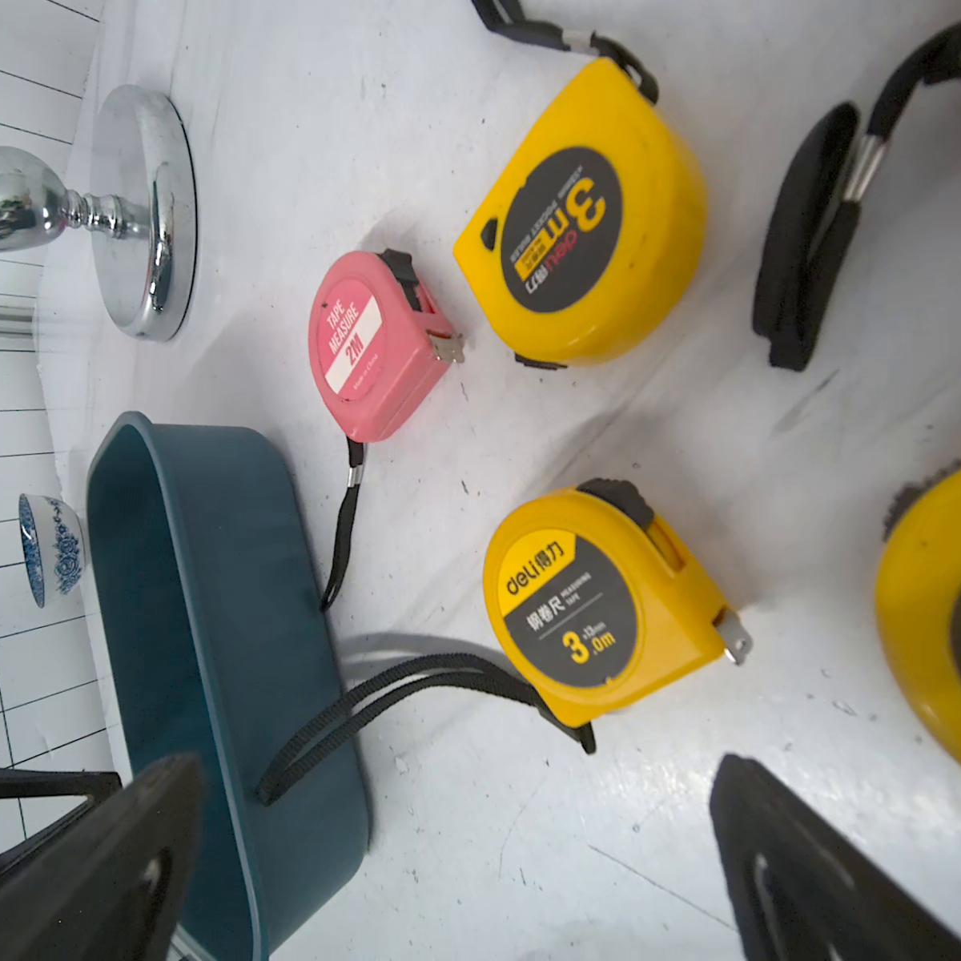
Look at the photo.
Camera frame vertical offset sign from the gripper axis for the pink tape measure at <383, 345> ... Up
the yellow tape measure at <608, 612> approach depth from the fingertips ... 41 mm
the pink tape measure at <383, 345> along-axis offset from the jaw tips ... 123 mm
claw alignment to the yellow tape measure at <608, 612> ... Right by 36 mm / up by 3 mm
the pink tape measure at <383, 345> left-right relation to gripper ... Left
